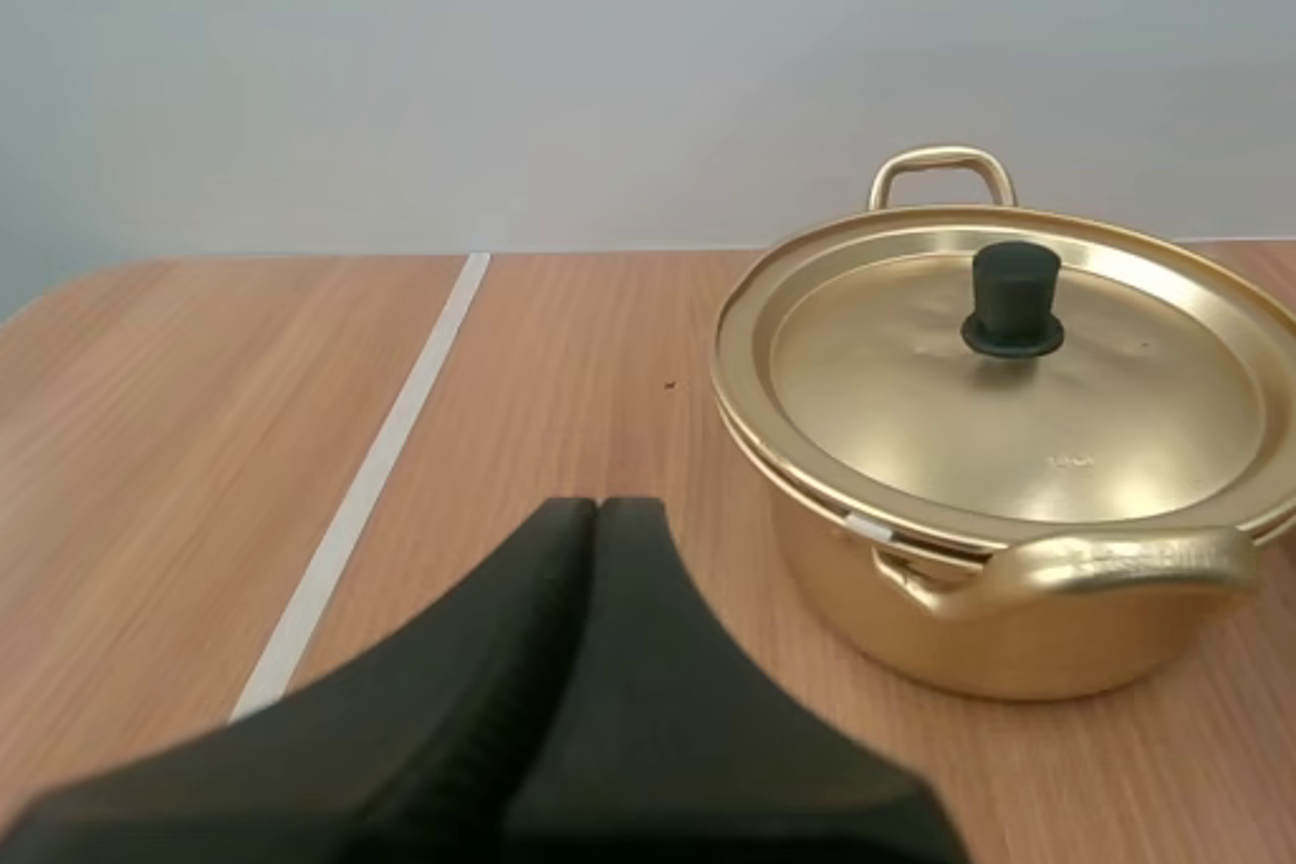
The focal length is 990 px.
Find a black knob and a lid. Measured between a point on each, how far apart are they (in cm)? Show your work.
Black knob: at (1011, 322), depth ~ 26.5 cm
Lid: at (1069, 377), depth ~ 25.9 cm
Difference in the image plane ~ 2.0 cm
Depth difference = 26.5 - 25.9 = 0.6 cm
Distance = sqrt(difference in the image plane**2 + depth difference**2) = sqrt(2.0**2 + 0.6**2) = 2.1 cm
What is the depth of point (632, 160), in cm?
47.3
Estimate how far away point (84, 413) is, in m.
0.40
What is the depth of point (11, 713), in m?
0.27
